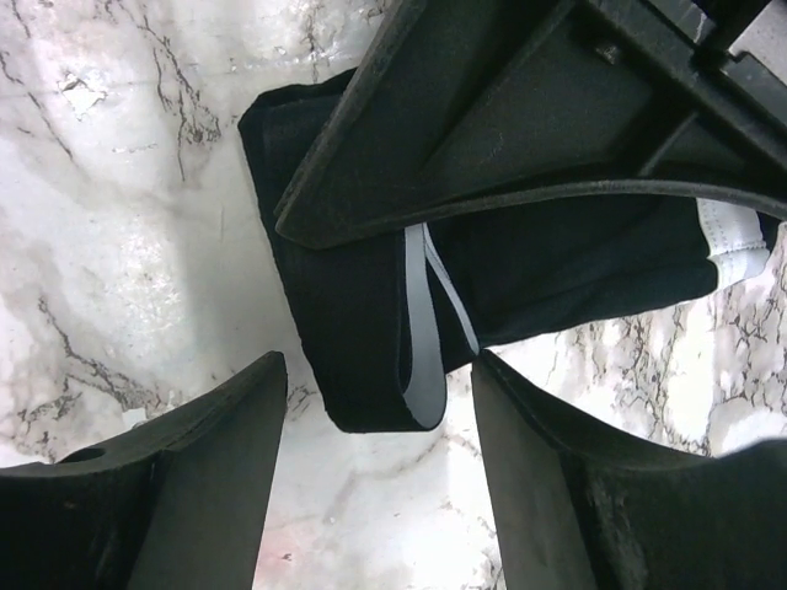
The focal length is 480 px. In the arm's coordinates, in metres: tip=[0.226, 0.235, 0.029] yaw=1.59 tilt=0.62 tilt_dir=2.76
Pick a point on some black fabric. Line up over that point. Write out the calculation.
Black fabric: pixel (553, 264)
Spot straight below the gripper: (377, 361)
Error right in the picture ≈ 0.055 m
Error up in the picture ≈ 0.028 m
Picture right, in the arm's axes = (cos(yaw), sin(yaw)) = (cos(1.59), sin(1.59)) = (-0.019, 1.000)
Picture up, in the arm's axes = (-sin(yaw), cos(yaw)) = (-1.000, -0.019)
Move = error right × picture right + error up × picture up = 0.055 × (-0.019, 1.000) + 0.028 × (-1.000, -0.019) = (-0.029, 0.054) m
Goal = tip + move = (0.226, 0.235) + (-0.029, 0.054) = (0.197, 0.289) m
Distance to move = √((-0.029)² + 0.054²) = 0.061 m
Lined up already (within 0.02 m)? 0.061 ≥ 0.02, so no
